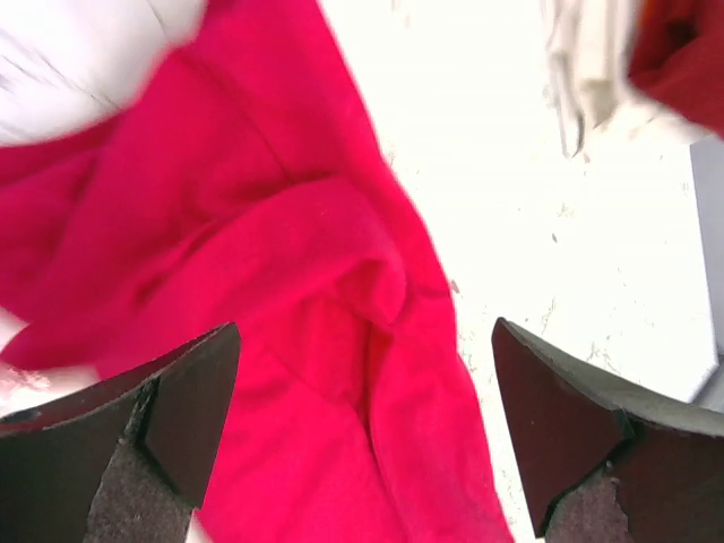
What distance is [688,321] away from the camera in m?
0.585

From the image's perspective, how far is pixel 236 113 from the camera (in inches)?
8.93

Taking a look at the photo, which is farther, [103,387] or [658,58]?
[658,58]

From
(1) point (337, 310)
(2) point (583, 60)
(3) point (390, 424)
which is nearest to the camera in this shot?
(1) point (337, 310)

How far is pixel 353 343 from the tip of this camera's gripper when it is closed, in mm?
145

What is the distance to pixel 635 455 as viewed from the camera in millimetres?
69

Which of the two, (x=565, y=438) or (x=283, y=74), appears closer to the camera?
(x=565, y=438)

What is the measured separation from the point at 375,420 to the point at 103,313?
18.3cm

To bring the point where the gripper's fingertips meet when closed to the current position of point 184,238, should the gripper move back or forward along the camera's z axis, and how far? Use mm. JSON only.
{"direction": "forward", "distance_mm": 69}

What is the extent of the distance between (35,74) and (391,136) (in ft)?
0.640

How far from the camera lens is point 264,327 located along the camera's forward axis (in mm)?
259

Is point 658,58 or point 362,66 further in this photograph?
point 658,58

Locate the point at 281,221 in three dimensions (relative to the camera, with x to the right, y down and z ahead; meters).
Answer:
(-0.046, -0.027, 0.234)

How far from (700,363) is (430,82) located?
0.589 metres

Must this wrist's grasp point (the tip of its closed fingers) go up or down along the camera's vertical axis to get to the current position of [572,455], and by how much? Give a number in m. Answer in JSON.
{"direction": "down", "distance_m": 0.019}

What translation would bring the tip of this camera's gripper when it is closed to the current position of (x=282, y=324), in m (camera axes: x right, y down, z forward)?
(-0.050, 0.012, 0.115)

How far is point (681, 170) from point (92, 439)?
63.9cm

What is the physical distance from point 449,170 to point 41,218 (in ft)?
0.828

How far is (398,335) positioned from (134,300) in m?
0.167

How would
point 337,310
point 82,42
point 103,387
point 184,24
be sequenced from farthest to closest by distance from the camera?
point 337,310
point 184,24
point 82,42
point 103,387

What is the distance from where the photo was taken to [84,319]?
201 millimetres

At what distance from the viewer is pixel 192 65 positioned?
216 mm

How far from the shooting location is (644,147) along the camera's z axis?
0.410m

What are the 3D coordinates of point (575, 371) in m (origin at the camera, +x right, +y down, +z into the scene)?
(0.045, 0.021, 0.095)

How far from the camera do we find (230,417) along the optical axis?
0.254m

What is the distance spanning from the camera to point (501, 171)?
14.25 inches

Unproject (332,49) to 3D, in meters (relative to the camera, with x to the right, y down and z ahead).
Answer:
(-0.021, -0.130, 0.256)
